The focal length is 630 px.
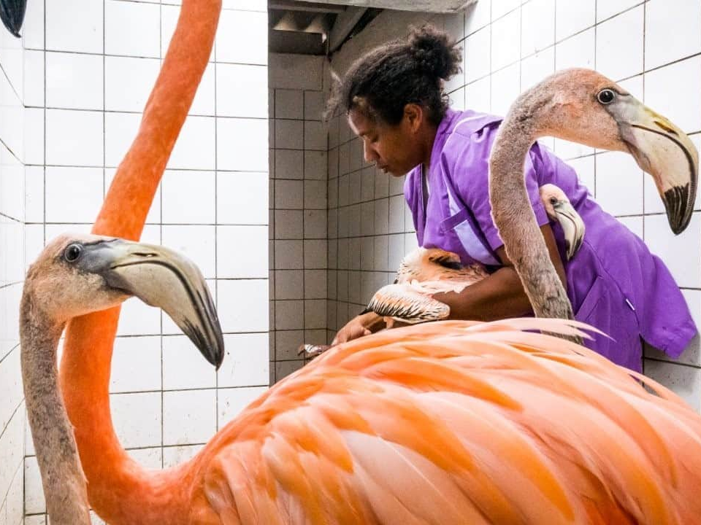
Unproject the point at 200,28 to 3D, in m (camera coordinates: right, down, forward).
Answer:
(-0.24, -0.38, 1.01)

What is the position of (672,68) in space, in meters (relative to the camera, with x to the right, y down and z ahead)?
(0.77, -0.47, 1.51)

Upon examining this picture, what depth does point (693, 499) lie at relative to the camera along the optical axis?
0.67 meters

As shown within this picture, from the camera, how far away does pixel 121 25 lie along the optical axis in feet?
6.50

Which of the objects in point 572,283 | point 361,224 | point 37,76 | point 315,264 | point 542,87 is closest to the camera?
point 542,87

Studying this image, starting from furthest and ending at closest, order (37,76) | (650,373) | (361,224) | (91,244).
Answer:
(361,224), (37,76), (650,373), (91,244)

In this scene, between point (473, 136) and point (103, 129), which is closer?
point (473, 136)

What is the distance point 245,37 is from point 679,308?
155 centimetres

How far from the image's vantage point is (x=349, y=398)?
72 centimetres

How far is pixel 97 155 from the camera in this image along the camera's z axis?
6.48 ft

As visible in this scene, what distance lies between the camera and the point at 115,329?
93cm

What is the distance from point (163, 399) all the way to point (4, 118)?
98cm

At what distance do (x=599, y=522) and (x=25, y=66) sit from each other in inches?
77.3

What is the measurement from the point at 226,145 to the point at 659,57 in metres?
1.30

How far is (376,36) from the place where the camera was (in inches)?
125

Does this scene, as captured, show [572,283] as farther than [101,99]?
No

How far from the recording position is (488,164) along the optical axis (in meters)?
1.19

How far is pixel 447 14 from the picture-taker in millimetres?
2497

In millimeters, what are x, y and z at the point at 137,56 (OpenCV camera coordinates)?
(-673, -652, 1994)

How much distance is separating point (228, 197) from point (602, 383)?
1.58 m

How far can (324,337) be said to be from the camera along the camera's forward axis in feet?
14.2

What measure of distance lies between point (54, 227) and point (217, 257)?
1.65ft
